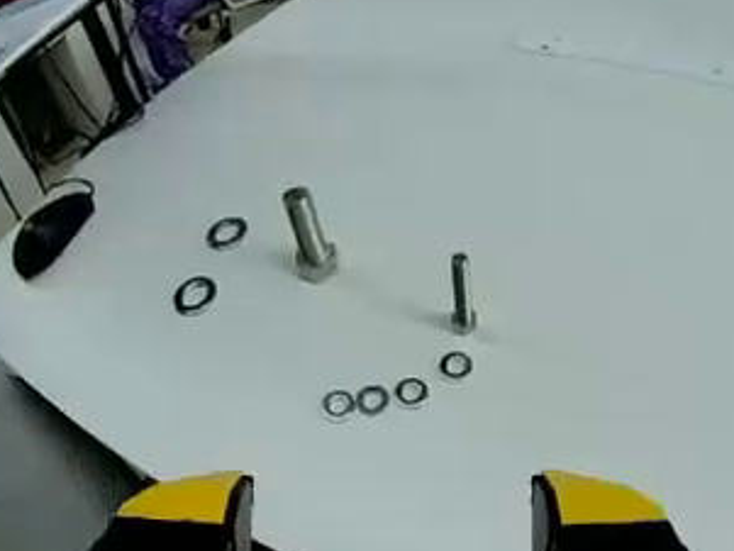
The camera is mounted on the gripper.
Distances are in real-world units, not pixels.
> how far is it the point at (523, 213) to the point at (113, 474)
Somewhere around 34.9 centimeters.
> What's the distance from my viewpoint to the point at (159, 110)?
Somewhere near 62.1 centimeters.
> Between the point at (525, 147) and the point at (20, 505), which is further from where the shot was taken?
I'd go with the point at (525, 147).
> How far away does the point at (113, 474) sit from the point where this was shot?
29.5 centimeters, roughly.
